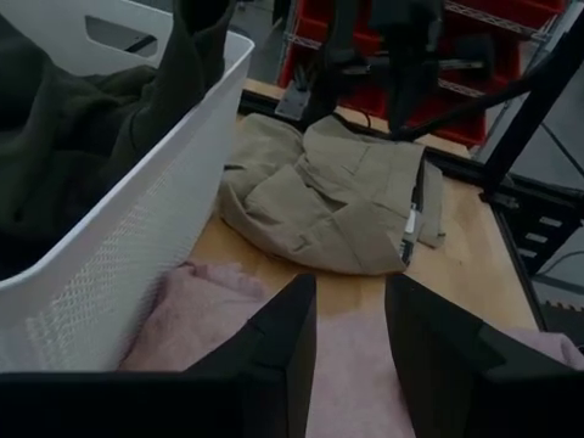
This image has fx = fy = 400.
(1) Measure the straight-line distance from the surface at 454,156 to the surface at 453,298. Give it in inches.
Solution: ~16.0 inches
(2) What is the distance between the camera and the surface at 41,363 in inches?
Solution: ~7.2 inches
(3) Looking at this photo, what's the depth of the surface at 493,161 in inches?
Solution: ~30.0 inches
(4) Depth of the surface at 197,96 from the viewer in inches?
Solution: ~10.5 inches
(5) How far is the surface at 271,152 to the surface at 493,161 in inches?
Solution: ~17.7 inches
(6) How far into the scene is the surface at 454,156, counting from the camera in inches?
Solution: ~32.1 inches
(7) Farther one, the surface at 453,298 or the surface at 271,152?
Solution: The surface at 271,152
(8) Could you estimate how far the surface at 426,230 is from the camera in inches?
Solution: ~23.6 inches
